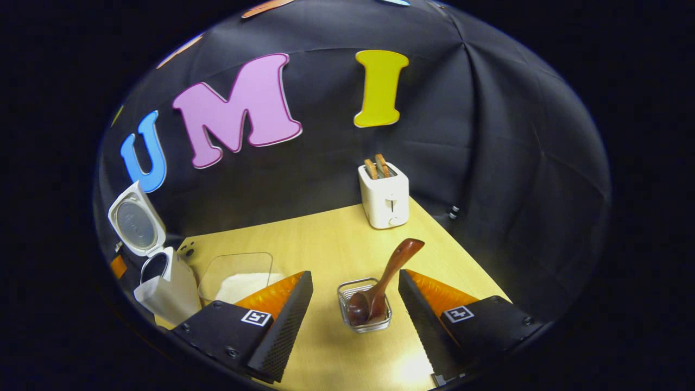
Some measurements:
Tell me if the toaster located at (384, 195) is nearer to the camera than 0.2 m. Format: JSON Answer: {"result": false}
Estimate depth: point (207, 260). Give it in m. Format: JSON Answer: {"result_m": 0.460}
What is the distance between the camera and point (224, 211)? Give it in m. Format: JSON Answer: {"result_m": 0.543}
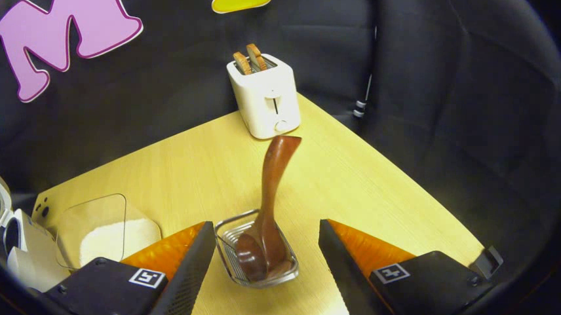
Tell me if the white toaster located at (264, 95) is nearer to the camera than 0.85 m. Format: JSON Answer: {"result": true}
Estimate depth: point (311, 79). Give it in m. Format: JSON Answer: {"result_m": 0.586}
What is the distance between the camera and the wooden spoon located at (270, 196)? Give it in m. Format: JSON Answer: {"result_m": 0.207}
